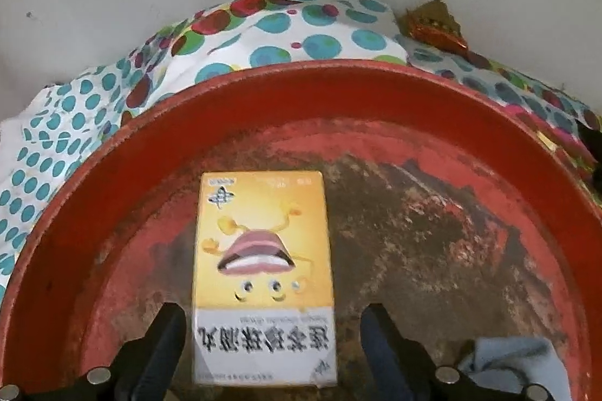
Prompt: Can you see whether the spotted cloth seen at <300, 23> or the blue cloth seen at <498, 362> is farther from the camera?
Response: spotted cloth

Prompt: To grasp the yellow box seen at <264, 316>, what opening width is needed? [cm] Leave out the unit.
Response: 5.0

